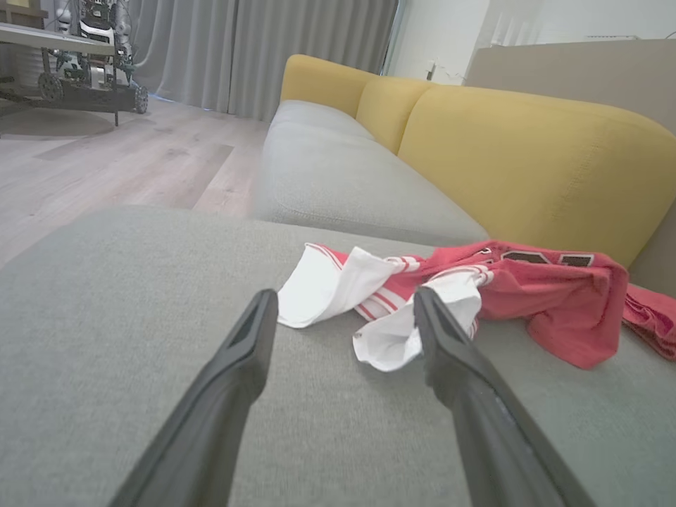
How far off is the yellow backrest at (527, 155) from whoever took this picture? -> 0.796 metres
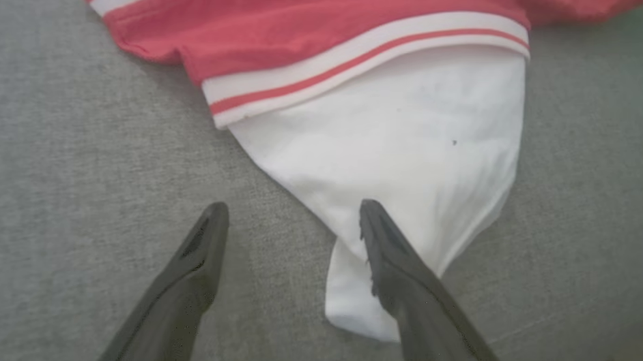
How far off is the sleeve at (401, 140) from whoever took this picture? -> 0.118 metres
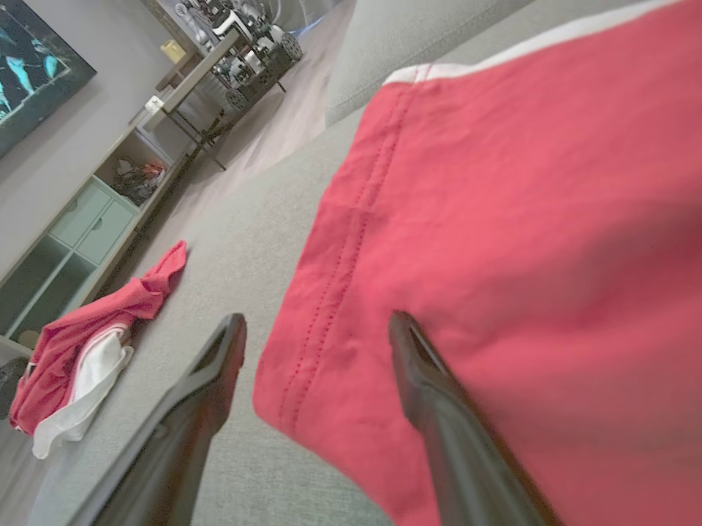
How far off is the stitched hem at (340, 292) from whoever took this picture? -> 0.123 metres
